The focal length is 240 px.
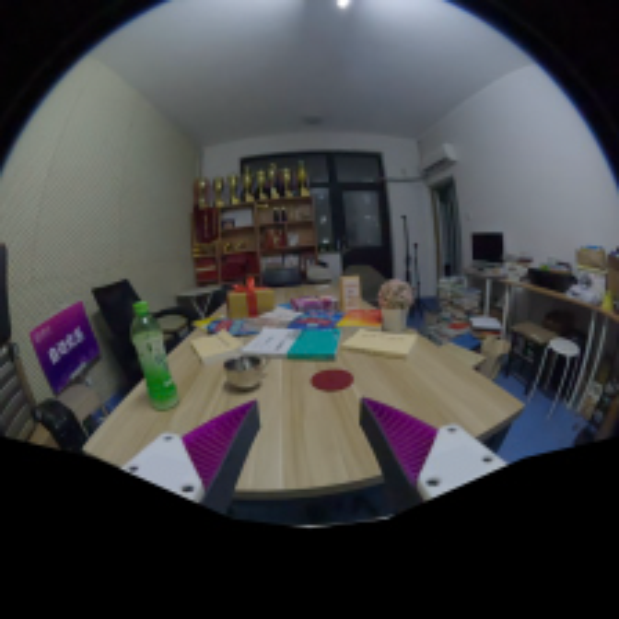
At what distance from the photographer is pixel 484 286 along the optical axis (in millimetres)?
2494

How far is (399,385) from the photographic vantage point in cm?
44.6

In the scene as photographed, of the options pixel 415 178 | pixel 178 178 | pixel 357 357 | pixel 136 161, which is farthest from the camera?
pixel 415 178

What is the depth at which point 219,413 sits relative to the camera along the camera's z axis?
0.396 m

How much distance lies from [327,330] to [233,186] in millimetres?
3149

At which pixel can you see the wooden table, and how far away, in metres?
(299, 437), 0.335 metres

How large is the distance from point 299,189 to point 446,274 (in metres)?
2.869

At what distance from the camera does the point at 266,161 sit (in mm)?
3198

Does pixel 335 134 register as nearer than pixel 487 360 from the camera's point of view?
No

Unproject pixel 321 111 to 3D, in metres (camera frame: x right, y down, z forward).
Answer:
(0.147, -2.641, 2.427)

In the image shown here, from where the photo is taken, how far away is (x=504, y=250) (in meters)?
1.957

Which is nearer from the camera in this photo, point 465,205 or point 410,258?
point 465,205

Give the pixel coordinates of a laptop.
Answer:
(64, 349)

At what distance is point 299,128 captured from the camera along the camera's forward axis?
2.906m

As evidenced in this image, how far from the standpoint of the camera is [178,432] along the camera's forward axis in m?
0.330

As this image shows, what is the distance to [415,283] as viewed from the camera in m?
3.892

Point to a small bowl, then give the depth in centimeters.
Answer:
(244, 368), 48.6 centimeters

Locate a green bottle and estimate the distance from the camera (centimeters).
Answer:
(156, 360), 36.6 centimeters

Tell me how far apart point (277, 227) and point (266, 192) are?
568mm

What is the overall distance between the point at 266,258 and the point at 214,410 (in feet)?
10.338

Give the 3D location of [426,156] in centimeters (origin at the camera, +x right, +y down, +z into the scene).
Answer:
(181.1, -237.5, 287.6)
